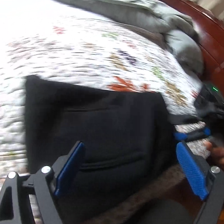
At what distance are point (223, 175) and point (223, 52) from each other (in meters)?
1.21

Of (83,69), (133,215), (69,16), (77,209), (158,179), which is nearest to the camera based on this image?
(77,209)

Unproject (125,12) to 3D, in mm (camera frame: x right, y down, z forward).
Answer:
(60, -642, 679)

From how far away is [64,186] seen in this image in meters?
0.07

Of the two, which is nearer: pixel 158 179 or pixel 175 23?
pixel 158 179

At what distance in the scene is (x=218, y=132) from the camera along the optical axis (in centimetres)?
20.9

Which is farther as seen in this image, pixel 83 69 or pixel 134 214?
pixel 83 69

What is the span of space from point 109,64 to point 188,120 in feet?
0.88

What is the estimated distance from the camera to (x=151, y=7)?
679 millimetres

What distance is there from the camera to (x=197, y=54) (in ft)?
2.49

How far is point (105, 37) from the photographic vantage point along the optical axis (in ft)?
1.63

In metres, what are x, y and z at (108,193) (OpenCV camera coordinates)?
(-0.008, 0.117, 0.167)

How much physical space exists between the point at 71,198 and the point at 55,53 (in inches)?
12.57

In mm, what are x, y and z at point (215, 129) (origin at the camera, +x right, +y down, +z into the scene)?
(217, 40, 219)

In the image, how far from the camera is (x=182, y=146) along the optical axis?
96 millimetres

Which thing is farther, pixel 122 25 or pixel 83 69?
pixel 122 25

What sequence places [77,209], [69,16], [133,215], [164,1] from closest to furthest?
1. [77,209]
2. [133,215]
3. [69,16]
4. [164,1]

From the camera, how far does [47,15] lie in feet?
1.45

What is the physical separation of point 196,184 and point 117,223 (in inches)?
6.69

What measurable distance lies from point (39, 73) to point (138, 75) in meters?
0.29

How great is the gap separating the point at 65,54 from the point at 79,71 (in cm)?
7.5

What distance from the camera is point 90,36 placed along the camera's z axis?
1.463 feet

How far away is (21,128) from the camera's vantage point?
0.18 m
